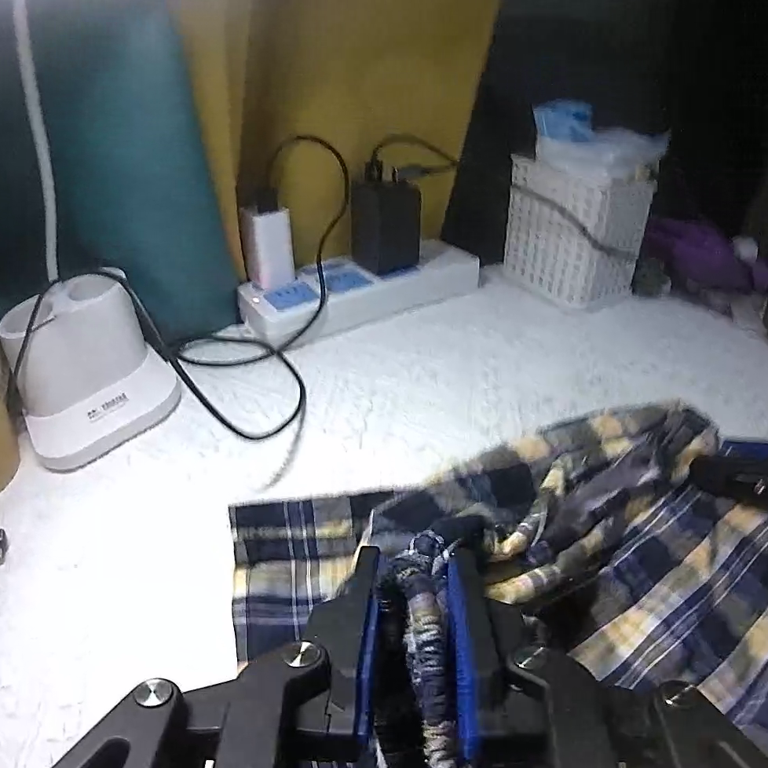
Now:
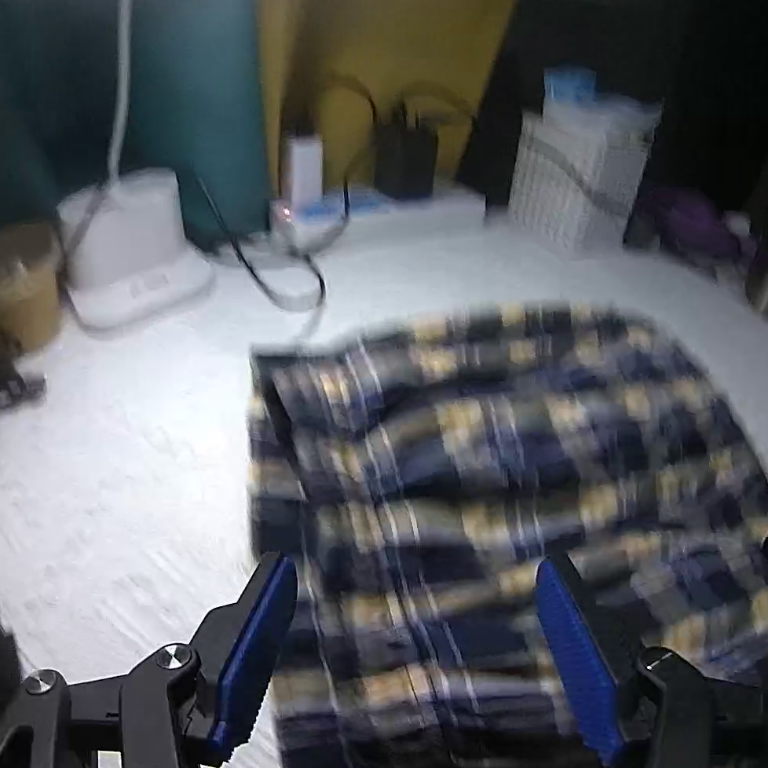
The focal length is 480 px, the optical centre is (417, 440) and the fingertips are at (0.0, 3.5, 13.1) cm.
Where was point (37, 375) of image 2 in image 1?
out of view
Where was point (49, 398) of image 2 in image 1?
[12, 552]
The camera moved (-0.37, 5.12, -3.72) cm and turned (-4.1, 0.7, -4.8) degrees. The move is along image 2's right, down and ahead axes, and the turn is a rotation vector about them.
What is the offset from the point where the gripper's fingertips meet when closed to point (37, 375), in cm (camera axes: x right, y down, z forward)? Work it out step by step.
Same point in image 1: out of view, so can't triangulate
Depth ~ 21.6 cm
Right of the camera ~ -22.5 cm
Down from the camera ~ -3.8 cm
From the fingertips = (right, down, depth) - fingertips = (-22.5, -3.8, 21.6) - (0.0, 3.5, 13.1) = (-22.5, -7.3, 8.5) cm
Would closing now pinch that exact spot? no
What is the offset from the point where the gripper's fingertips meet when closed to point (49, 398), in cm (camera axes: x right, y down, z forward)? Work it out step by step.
Same point in image 1: (12, 552)
Lens distortion: too large to triangulate
Depth ~ 21.5 cm
Right of the camera ~ -21.2 cm
Down from the camera ~ -2.4 cm
From the fingertips = (right, down, depth) - fingertips = (-21.2, -2.4, 21.5) - (0.0, 3.5, 13.1) = (-21.2, -5.9, 8.4) cm
Would closing now pinch that exact spot? no
